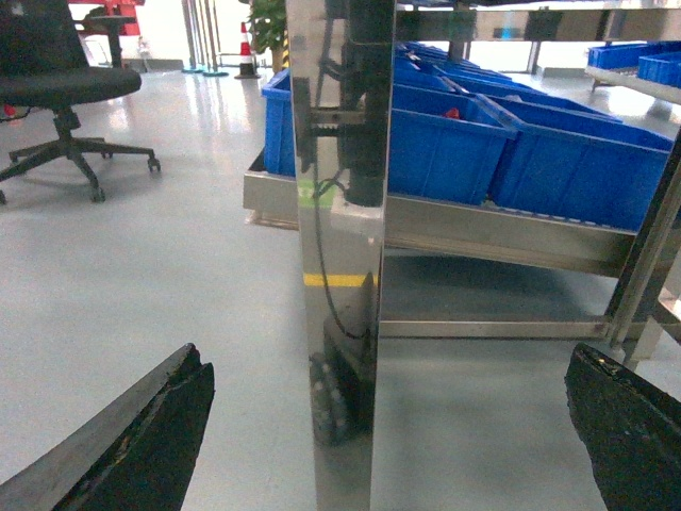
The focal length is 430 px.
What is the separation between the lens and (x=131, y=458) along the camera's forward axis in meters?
0.07

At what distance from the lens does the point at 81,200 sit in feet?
5.32

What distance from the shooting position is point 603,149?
81.4cm

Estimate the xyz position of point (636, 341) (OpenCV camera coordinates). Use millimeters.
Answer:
(570, 152, 839)

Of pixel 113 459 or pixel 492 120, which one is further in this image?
pixel 492 120

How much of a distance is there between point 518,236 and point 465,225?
114mm

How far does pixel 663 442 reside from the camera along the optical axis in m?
0.07

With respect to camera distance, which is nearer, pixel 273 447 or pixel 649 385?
pixel 649 385

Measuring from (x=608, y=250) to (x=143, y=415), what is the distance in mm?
977

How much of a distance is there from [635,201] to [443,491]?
69.3cm

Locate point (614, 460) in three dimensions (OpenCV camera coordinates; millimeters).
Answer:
(53, 39, 84)

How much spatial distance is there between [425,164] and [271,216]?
0.32m

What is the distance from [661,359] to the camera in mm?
932

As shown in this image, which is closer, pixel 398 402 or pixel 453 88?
pixel 398 402

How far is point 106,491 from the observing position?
6.3 centimetres

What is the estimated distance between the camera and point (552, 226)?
0.84 meters

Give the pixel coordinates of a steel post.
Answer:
[341,319]

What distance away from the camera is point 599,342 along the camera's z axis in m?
0.97
